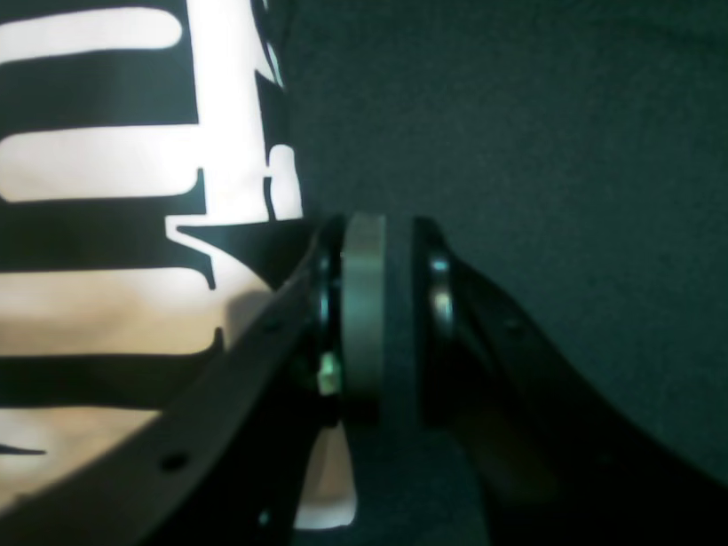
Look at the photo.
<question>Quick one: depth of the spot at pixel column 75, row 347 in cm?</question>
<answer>14.3</answer>
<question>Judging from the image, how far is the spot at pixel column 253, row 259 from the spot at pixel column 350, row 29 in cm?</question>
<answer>7.3</answer>
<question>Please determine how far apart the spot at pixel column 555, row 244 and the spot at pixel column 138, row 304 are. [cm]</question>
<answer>13.1</answer>
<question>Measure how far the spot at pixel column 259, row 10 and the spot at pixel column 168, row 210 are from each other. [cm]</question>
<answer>6.3</answer>
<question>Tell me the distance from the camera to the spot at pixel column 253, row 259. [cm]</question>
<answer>14.1</answer>
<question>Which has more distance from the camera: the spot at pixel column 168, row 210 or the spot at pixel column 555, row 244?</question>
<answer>spot at pixel column 555, row 244</answer>
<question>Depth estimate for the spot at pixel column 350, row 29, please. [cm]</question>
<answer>14.6</answer>
